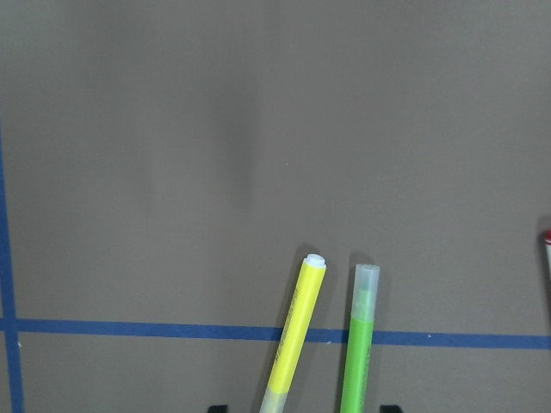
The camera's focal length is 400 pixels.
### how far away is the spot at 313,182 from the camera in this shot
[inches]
roughly 10.4 in

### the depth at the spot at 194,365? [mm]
roughly 287 mm

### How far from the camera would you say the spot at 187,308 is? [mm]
roughly 281 mm

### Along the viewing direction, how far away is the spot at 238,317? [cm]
roughly 28.0 cm

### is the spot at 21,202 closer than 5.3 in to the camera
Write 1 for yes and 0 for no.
0

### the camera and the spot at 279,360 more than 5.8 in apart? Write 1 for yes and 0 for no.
1

